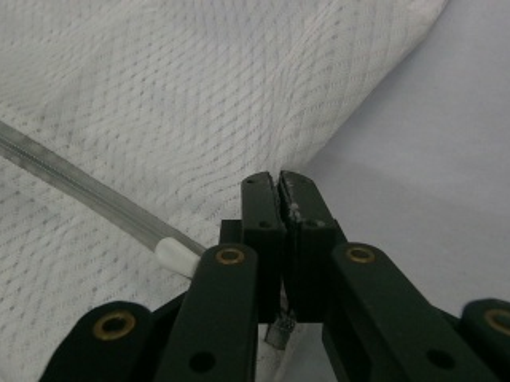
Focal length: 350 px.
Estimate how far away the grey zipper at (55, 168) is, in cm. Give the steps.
Real size ≈ 1.2 cm
Edge pixels: (47, 181), (61, 160)
Size in the image = √((61 − 47)² + (181 − 160)²) = 25 px
Depth = focal length × real size ÷ size in the image = 350 × 1.2 ÷ 25 = 16.8 cm
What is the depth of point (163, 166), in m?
0.15
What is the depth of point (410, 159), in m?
0.13
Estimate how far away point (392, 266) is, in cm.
6.7
